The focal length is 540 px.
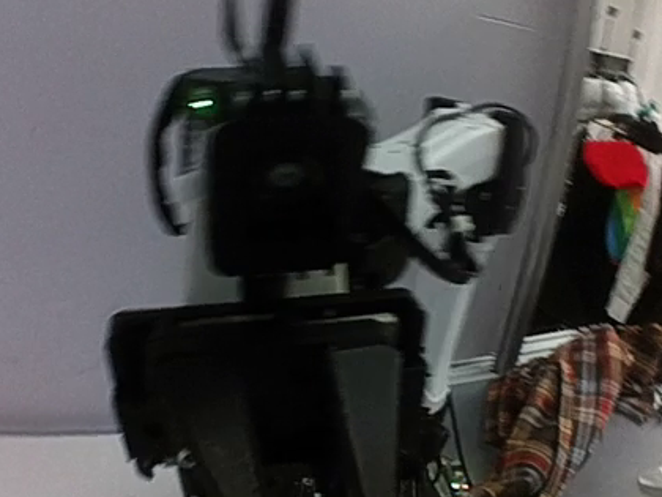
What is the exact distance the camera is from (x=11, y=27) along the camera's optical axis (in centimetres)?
46.7

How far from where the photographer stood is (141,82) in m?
0.53

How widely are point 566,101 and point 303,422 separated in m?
0.65

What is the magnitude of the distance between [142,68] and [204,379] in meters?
0.48

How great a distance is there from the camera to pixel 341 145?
112mm

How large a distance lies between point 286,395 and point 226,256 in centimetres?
5.2

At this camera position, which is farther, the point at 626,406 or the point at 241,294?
the point at 626,406

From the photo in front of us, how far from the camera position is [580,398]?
0.66 meters

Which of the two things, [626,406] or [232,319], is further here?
[626,406]

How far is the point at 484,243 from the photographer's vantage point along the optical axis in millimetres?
493

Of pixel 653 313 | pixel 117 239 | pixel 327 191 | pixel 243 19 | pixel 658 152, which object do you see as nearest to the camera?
pixel 327 191

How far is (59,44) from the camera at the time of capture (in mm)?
491

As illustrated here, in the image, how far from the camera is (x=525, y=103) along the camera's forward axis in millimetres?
661

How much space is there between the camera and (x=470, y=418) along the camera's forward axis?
2.406 feet

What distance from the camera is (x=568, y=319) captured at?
1.47 metres

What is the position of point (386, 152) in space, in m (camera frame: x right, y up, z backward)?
(0.041, 0.071, -0.389)

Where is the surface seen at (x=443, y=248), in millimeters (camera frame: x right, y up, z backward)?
(105, 0, -492)

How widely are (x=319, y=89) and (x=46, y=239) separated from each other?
0.58 m

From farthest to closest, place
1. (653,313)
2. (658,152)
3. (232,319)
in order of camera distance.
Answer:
(653,313) → (658,152) → (232,319)

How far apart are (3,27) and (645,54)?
17.583ft

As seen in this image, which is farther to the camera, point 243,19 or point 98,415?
point 98,415

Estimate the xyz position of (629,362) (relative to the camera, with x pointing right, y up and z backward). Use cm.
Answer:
(45.7, -17.9, -72.7)

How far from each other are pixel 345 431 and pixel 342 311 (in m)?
0.05
